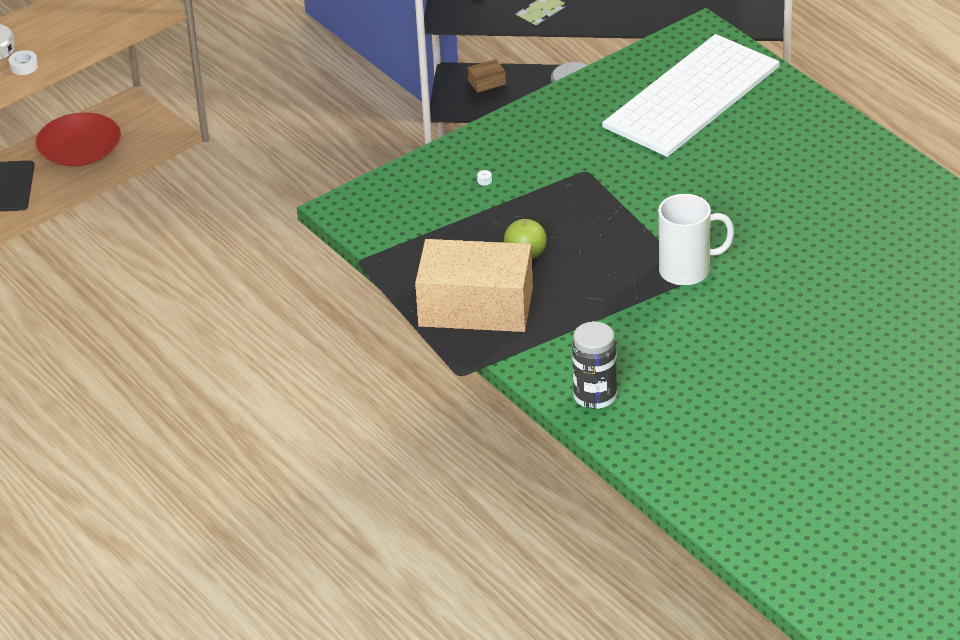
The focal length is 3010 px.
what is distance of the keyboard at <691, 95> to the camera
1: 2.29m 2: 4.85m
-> 2
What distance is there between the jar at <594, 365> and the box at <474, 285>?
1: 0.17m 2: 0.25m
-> 2
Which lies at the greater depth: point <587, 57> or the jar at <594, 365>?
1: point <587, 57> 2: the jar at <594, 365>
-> 1
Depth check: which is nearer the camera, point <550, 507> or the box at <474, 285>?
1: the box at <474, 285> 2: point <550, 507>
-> 1
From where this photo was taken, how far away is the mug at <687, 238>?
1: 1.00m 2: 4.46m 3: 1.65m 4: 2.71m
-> 2
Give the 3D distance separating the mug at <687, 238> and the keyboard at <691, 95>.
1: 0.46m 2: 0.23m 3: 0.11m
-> 1
